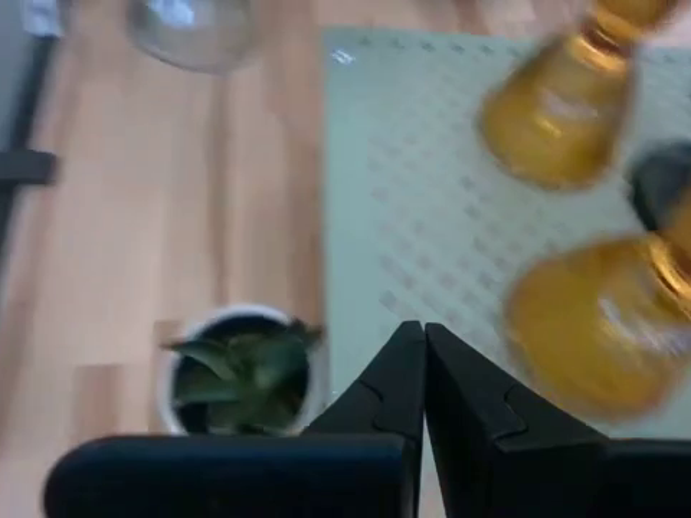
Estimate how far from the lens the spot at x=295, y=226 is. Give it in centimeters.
34.6 centimetres.

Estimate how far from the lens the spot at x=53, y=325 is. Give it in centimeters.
30.5 centimetres.

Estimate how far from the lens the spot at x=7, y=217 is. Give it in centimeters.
33.8 centimetres.

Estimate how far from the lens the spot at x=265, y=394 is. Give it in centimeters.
21.9 centimetres.

